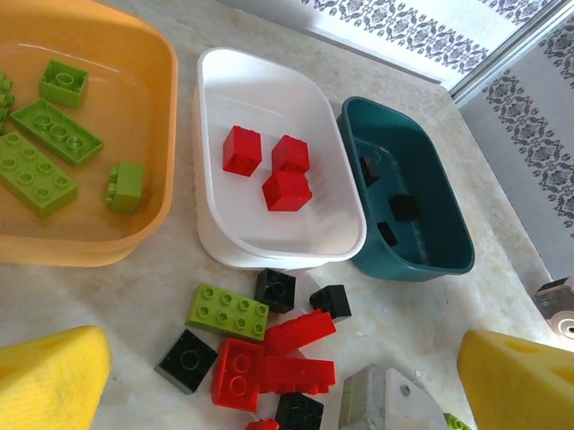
left or right: which way must the teal tray near (433, 246) shift to be centred horizontally in the frame?
Answer:
left
For reaching the teal tray near (433, 246), does the white tray near (244, 90) go up or down in the picture?
Answer:
down
Image-space vertical direction needed to move the orange tray near (128, 107) onto the lime eight-stud brick near (218, 311): up or down?
Answer:
down
